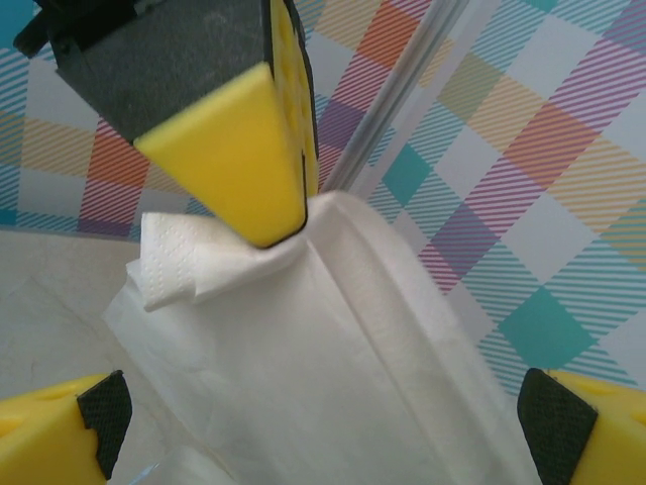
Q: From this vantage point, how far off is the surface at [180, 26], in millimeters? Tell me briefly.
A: Looking through the camera, the surface at [180, 26] is about 90 millimeters away.
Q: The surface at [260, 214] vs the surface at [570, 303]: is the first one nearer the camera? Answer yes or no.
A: Yes.
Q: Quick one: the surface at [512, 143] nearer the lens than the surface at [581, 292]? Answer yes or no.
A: No.
